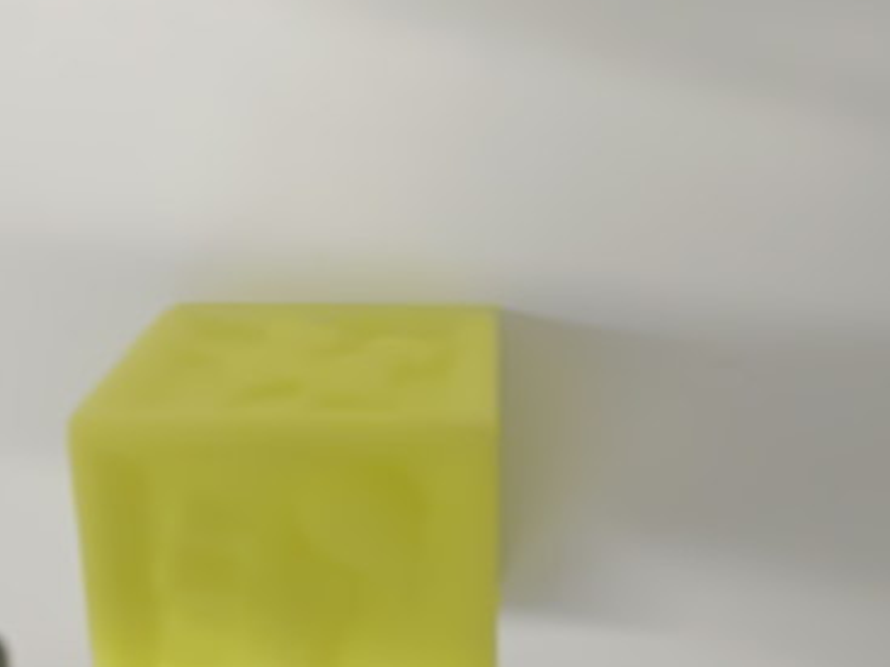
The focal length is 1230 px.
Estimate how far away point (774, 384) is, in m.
0.198
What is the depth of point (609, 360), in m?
0.197
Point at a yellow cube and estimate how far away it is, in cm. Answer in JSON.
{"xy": [282, 464], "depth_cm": 14.6}
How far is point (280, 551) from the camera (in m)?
0.150
